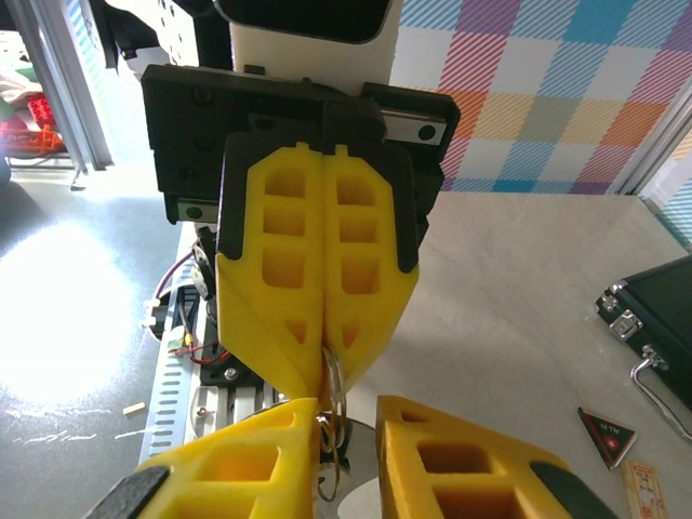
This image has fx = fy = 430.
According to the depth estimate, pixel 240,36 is 126 millimetres from the camera.
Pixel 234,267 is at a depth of 96 millimetres.
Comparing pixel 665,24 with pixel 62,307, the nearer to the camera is pixel 62,307.
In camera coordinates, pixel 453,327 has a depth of 562 millimetres.
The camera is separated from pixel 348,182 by 114 millimetres.
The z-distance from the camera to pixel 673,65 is 700 millimetres.
